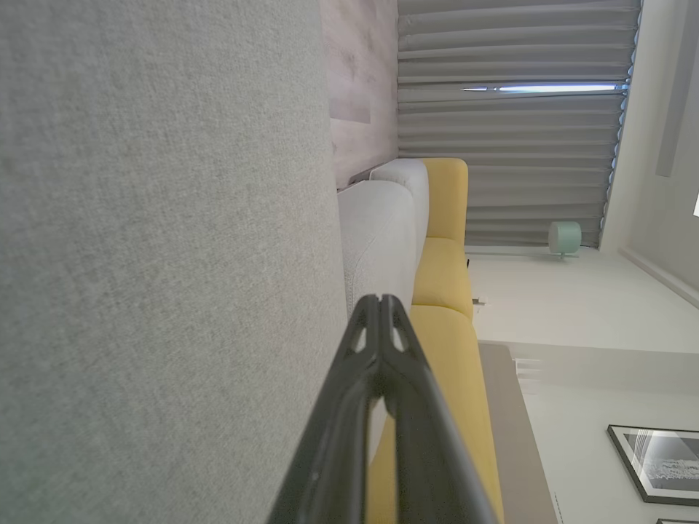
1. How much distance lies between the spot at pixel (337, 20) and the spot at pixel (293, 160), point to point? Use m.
1.579 meters
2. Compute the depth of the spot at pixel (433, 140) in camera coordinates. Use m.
3.400 meters
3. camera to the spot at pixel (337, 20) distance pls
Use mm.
1532 millimeters
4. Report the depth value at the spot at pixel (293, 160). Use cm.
26.9 centimeters
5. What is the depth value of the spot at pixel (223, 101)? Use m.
0.186 meters
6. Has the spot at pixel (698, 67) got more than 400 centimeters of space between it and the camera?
no
